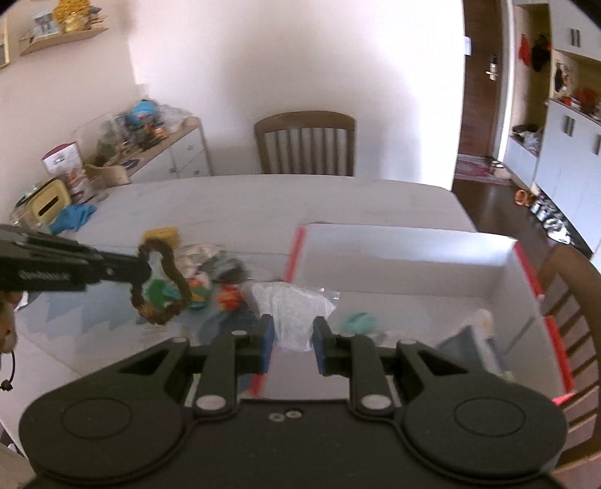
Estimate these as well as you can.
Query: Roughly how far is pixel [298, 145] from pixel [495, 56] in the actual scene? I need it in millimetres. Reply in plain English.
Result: Straight-line distance, pixel [298, 145] to pixel [495, 56]: 2509mm.
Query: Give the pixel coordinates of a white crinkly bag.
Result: [293, 305]
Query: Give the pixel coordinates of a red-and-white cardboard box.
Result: [413, 248]
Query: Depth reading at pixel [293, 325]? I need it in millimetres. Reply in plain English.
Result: The distance from the camera to pixel [293, 325] comes out to 151mm.
